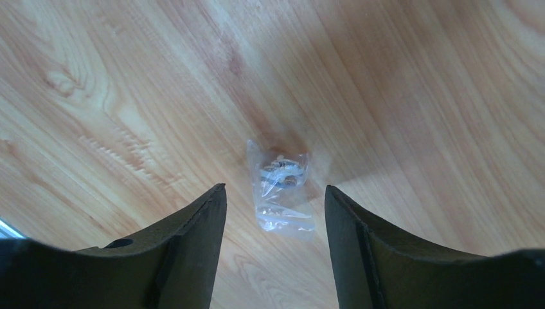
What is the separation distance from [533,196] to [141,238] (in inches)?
6.96

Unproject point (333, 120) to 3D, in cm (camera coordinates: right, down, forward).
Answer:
(2.7, -1.8, 13.4)

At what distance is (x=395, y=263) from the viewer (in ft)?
0.200

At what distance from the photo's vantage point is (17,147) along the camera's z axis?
183 mm

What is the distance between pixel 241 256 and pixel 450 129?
0.157 m

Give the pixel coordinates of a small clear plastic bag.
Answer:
(280, 187)

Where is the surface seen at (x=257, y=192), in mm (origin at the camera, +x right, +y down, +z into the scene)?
(-12, 20, 163)

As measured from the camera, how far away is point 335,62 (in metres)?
0.120

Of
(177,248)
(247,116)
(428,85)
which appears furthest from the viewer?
(247,116)

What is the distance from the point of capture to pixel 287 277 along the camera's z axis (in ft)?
0.684

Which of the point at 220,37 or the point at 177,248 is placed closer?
the point at 177,248

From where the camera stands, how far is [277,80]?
129mm

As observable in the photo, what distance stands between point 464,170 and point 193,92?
0.141m

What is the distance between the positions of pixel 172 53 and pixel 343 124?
0.088 meters

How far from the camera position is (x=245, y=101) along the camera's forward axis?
0.137m

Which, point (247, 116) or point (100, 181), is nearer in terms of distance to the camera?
point (247, 116)

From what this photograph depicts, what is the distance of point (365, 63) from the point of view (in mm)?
118

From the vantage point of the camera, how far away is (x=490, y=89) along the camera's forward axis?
0.376ft
